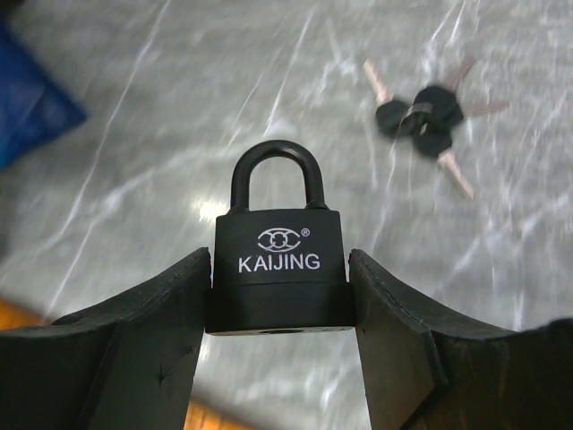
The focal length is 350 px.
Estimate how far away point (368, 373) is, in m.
0.113
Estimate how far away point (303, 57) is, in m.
0.267
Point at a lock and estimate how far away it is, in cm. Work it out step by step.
Position in the image: (279, 273)
Endpoints: (216, 238), (341, 235)
Size in pixels = √((341 − 216)² + (238 − 235)²) = 125 px
Actual size ≈ 4.8 cm
Distance from the camera = focal length × actual size ÷ size in pixels = 350 × 4.8 ÷ 125 = 13.4 cm
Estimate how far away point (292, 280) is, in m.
0.124
